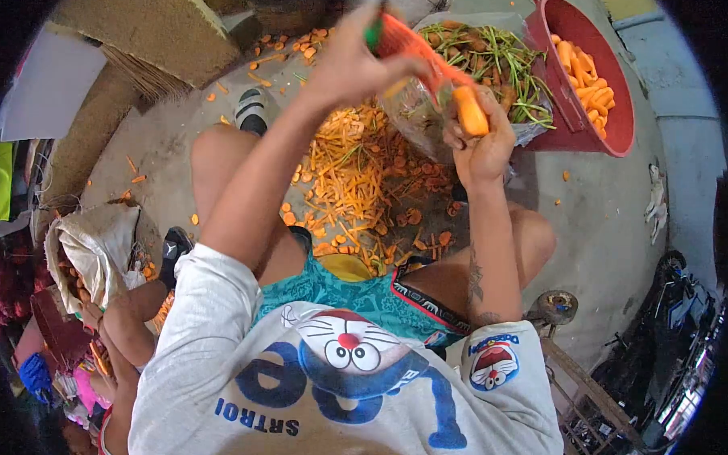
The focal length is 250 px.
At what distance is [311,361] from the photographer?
220mm

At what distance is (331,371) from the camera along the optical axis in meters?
0.221

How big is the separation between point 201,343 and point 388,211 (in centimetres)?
71.9

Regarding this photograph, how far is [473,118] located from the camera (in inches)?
9.28

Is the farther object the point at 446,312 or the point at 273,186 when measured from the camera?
the point at 446,312

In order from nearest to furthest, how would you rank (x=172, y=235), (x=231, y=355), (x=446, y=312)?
(x=231, y=355)
(x=446, y=312)
(x=172, y=235)

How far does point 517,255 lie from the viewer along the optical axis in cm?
34.6

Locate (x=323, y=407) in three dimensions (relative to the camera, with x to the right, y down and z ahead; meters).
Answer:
(-0.035, 0.162, 0.178)

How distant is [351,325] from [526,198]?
933mm

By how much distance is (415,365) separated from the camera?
9.30 inches

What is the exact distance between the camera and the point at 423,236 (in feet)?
2.826

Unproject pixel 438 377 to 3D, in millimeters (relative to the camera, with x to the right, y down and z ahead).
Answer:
(82, 162, 223)

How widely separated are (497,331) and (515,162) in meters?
0.757

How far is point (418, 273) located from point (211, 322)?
1.302ft

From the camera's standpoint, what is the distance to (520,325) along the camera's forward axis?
0.295 metres

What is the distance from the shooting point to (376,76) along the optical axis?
0.183 m

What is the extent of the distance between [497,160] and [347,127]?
0.584 metres

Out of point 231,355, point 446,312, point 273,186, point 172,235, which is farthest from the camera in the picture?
point 172,235

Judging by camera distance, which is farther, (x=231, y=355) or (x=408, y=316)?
(x=408, y=316)

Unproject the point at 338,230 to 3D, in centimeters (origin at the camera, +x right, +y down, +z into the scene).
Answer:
(-8.4, 1.0, 82.6)

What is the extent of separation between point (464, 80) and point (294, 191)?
2.219 ft

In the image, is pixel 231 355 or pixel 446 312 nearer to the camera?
pixel 231 355

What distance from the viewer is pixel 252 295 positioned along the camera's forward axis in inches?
11.14
